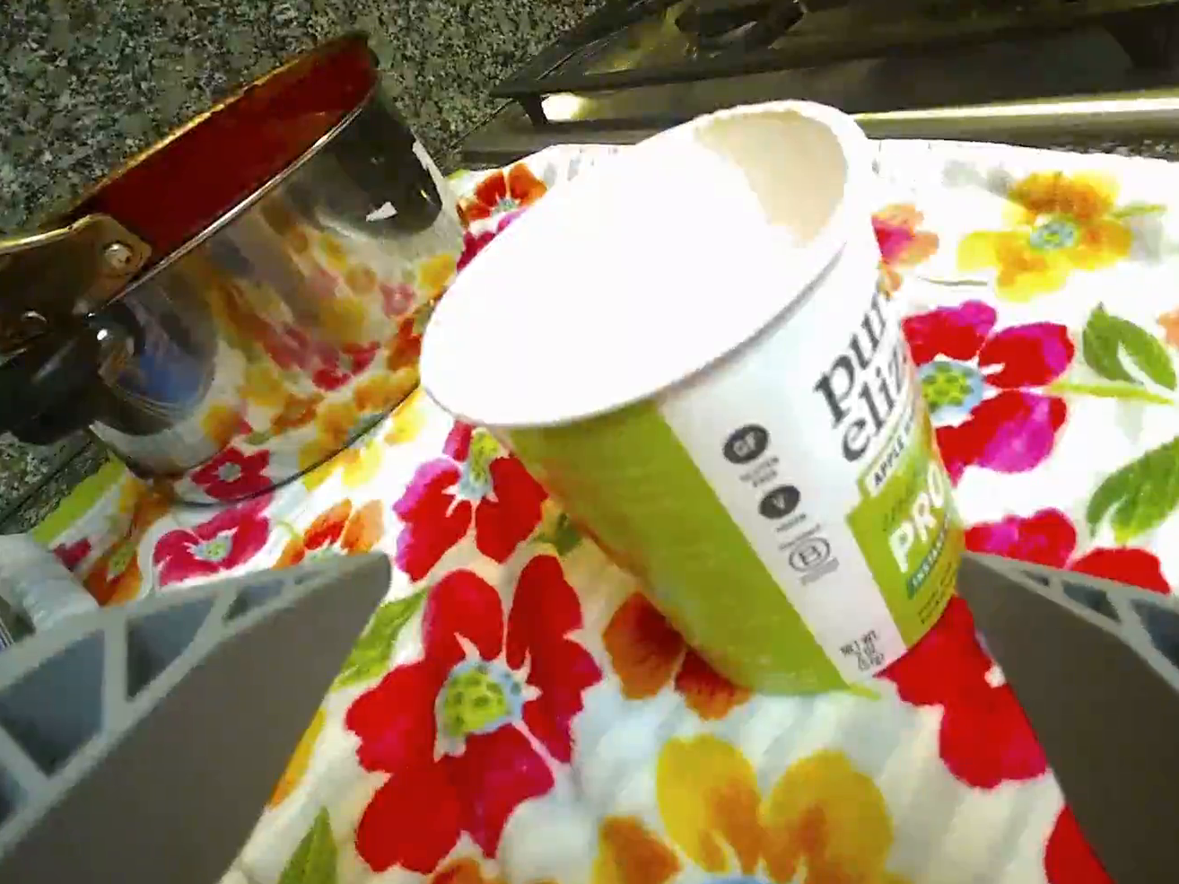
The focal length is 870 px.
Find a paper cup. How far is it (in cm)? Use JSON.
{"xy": [771, 477], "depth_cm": 13.3}
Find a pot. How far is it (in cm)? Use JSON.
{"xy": [228, 304], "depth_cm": 29.9}
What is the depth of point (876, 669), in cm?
16.9
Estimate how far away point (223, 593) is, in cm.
9.0
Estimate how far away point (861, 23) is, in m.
0.422
